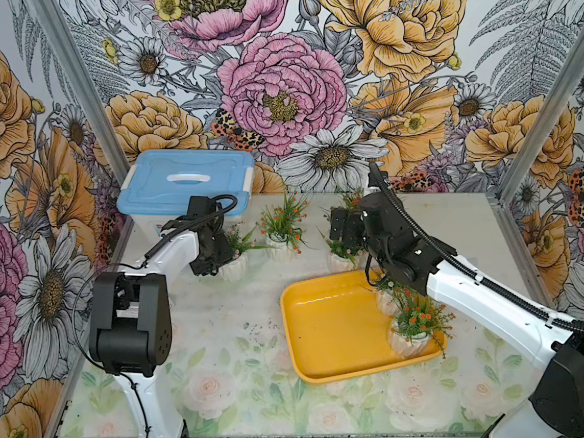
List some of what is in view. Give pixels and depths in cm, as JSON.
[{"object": "yellow plastic tray", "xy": [335, 328], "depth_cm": 94.7}]
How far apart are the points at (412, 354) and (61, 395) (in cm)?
81.8
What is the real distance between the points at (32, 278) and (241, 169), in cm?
54.2
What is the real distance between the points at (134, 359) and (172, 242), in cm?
20.3
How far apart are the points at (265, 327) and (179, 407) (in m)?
0.254
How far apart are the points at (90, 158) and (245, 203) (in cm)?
43.8
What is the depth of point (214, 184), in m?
1.019
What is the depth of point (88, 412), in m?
0.835
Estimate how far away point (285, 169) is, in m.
1.208
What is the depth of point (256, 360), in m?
0.898
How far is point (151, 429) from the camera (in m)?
0.608
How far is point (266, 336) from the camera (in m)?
0.936
